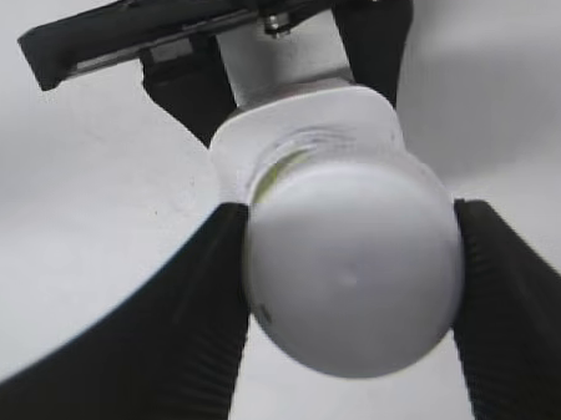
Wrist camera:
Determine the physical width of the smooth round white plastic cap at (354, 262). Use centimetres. roughly 3.8cm
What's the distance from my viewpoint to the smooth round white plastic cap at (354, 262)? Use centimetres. Roughly 10.7cm.
